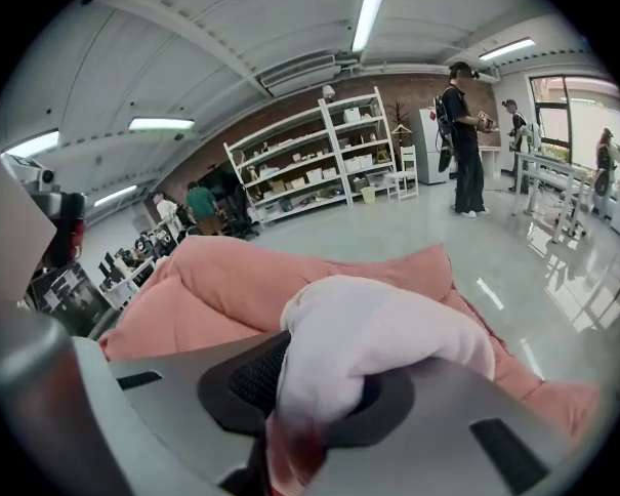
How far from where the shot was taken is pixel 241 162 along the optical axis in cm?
348.0

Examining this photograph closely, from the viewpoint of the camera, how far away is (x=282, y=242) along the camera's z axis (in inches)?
107.46

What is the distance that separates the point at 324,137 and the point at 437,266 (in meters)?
3.77

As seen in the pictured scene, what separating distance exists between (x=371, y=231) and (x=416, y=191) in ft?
4.97

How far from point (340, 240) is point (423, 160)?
291.0 cm

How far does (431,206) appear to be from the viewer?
6.851ft

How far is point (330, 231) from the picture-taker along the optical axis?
2478 mm

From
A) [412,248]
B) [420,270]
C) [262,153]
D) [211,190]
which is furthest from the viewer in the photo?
[211,190]

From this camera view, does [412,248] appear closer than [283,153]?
Yes

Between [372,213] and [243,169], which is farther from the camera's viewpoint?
[243,169]

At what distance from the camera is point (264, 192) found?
12.228ft

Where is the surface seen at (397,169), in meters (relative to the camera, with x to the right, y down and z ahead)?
(1.945, -1.777, 3.031)

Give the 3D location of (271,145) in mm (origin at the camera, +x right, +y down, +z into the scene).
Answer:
(-939, -2521, 3356)

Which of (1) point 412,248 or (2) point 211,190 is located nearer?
(1) point 412,248

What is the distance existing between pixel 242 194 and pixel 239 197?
0.10 metres

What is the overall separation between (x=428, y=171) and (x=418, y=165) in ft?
1.29

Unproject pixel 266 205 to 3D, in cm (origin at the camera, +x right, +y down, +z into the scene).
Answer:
(-103.0, -102.8, 359.3)

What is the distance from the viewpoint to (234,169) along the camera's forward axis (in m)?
3.33

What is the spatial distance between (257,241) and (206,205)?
1.38 meters

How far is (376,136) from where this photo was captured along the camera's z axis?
2988 mm

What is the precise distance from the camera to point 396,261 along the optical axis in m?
0.41

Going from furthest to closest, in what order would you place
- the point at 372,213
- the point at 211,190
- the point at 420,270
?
the point at 211,190 → the point at 372,213 → the point at 420,270

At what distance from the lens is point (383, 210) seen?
248.8 cm
